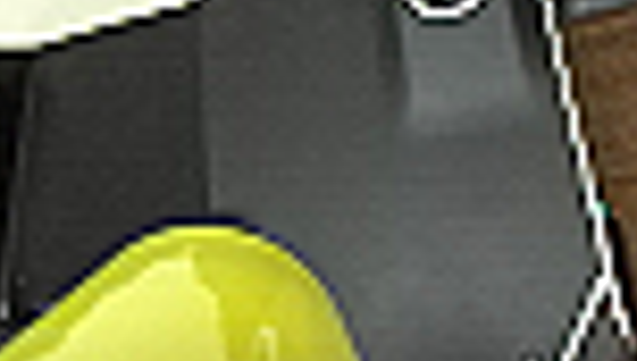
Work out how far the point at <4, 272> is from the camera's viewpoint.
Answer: 56.5 centimetres
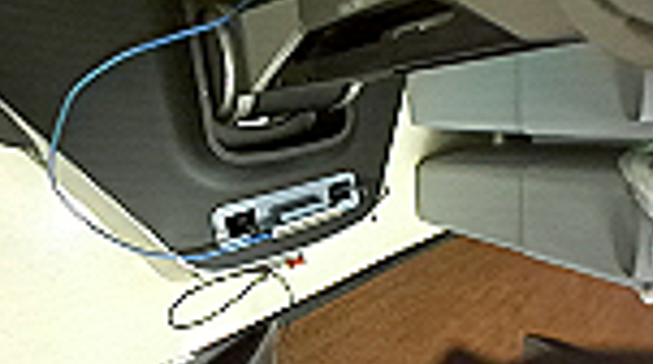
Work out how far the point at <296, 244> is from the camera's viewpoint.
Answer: 52.6 centimetres
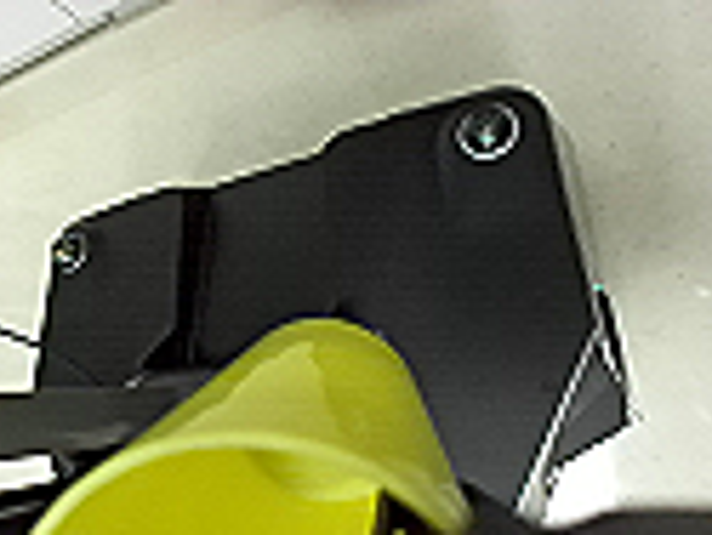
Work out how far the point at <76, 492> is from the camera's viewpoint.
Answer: 9.7 centimetres
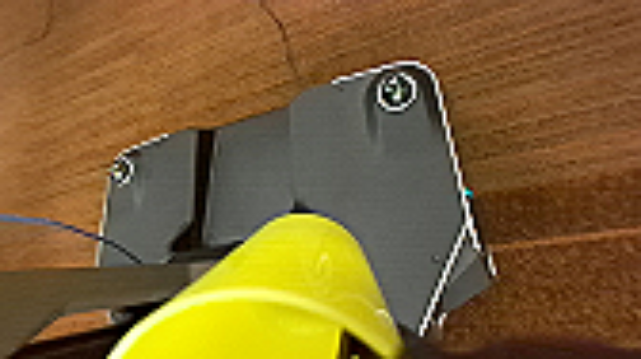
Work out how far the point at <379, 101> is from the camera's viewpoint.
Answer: 49.4 centimetres
